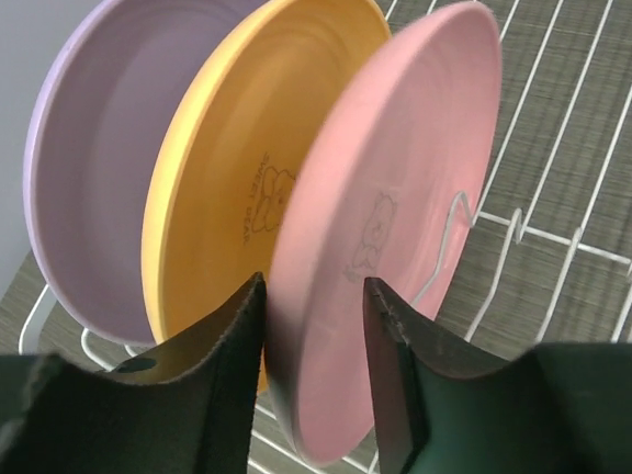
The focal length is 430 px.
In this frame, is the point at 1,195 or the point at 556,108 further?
the point at 1,195

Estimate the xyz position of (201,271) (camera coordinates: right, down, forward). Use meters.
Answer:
(-0.042, 0.013, 0.158)

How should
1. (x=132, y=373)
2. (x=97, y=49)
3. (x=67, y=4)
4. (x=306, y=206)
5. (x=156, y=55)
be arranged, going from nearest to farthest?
(x=132, y=373) → (x=306, y=206) → (x=97, y=49) → (x=156, y=55) → (x=67, y=4)

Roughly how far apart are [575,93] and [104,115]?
0.975ft

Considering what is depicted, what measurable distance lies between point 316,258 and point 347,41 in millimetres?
132

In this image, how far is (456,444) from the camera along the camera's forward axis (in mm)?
57

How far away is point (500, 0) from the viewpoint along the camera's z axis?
1.084ft

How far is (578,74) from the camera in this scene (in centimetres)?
30.0

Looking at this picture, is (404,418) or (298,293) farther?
(298,293)

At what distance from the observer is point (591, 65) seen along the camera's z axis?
29.9 cm

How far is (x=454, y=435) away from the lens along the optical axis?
5.6 cm

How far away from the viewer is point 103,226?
19.9 cm

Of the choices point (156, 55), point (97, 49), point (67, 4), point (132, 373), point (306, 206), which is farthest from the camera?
point (67, 4)

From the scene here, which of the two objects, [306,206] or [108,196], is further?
[108,196]

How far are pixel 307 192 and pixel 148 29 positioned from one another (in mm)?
125

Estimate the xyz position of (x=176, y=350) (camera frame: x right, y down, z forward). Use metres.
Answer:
(-0.027, 0.022, 0.085)

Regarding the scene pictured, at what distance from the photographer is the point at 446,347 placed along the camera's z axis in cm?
8.5

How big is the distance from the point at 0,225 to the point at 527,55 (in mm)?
462

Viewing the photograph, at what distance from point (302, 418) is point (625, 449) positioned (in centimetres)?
12.1

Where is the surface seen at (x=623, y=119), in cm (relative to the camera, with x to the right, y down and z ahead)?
(20.5, -7.8, 27.8)

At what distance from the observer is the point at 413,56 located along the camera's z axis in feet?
0.416

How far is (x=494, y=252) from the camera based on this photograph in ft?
0.930

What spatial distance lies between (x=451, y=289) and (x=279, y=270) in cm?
19.4
